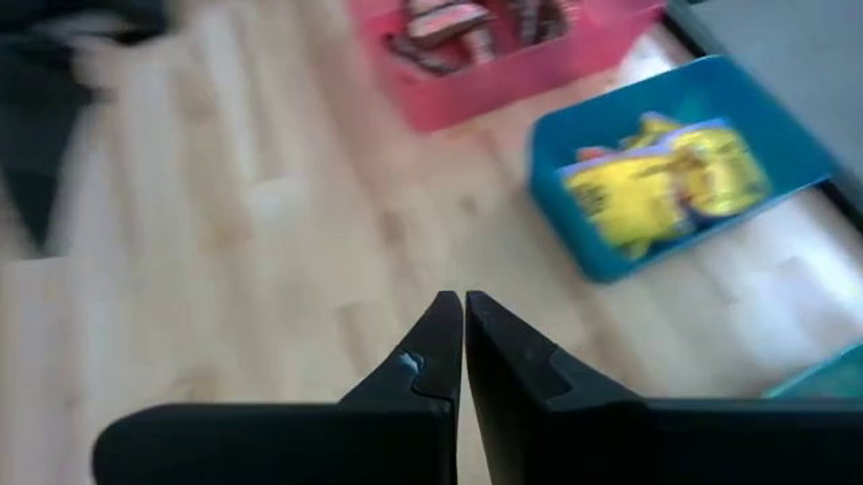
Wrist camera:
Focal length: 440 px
| the teal bin at x=705, y=92 width estimate | 12.9 centimeters |
| the teal bin at x=705, y=92 long side | 18.9 centimeters |
| Euclidean the yellow Sour Patch packet at x=726, y=183–the teal bin at x=705, y=92 | 8.9 centimeters |
| viewer distance to the teal bin at x=705, y=92 | 35.9 centimeters |
